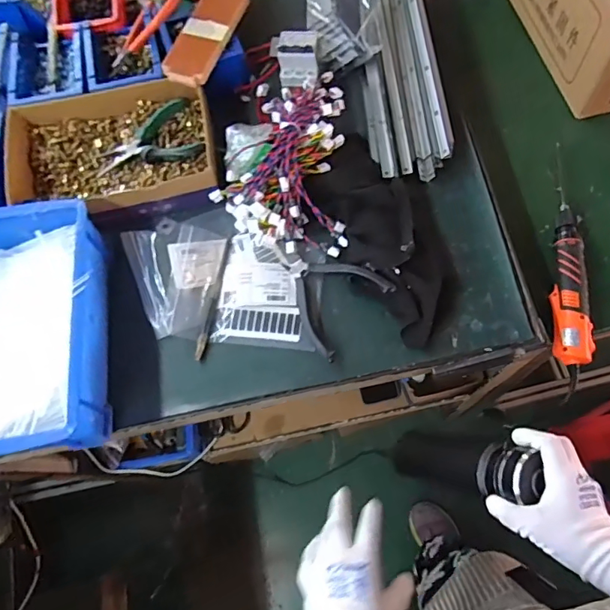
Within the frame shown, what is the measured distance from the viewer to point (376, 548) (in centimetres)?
45.3

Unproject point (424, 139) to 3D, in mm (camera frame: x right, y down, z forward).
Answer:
(173, -234, 665)

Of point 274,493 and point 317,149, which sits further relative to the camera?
point 274,493

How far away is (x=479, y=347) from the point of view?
572mm

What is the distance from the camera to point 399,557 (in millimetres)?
1263

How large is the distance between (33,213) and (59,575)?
905 mm

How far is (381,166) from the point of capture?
66.0 cm

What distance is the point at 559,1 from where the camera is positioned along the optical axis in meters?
0.731

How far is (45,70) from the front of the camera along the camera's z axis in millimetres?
811

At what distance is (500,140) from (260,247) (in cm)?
44.4

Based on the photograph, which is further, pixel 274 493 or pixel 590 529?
pixel 274 493

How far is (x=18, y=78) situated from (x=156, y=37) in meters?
0.218

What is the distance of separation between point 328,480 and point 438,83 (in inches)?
40.68

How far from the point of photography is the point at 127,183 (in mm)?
708

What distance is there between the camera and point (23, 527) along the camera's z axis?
37.79 inches

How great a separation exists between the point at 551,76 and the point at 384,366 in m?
0.615

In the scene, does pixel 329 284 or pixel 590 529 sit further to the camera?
pixel 329 284

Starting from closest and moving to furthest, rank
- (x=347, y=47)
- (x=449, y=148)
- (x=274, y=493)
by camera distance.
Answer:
(x=449, y=148) → (x=347, y=47) → (x=274, y=493)

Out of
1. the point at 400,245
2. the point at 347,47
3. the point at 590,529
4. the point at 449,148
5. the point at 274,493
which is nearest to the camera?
the point at 590,529

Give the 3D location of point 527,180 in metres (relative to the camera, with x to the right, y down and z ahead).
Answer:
(0.354, -0.197, 0.715)

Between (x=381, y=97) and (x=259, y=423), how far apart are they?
63.7 cm

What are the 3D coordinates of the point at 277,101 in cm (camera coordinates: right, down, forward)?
(-3.5, -30.4, 73.9)

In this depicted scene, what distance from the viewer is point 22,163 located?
2.375 feet
